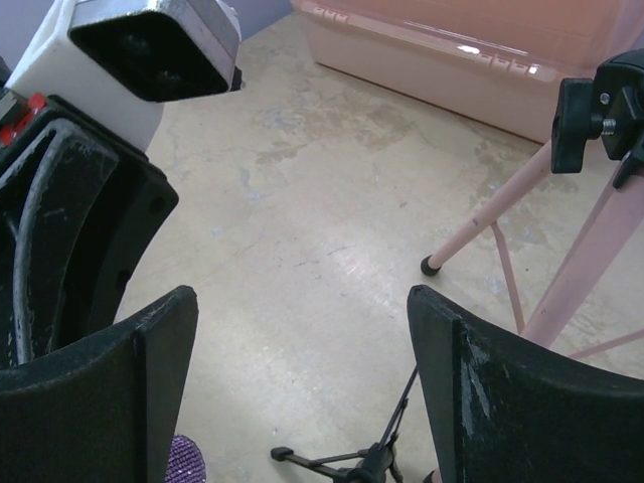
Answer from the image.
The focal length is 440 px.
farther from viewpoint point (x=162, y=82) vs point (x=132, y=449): point (x=162, y=82)
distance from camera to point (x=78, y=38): 13.5 cm
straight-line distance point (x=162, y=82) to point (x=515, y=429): 14.9 cm
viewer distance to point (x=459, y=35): 49.5 cm
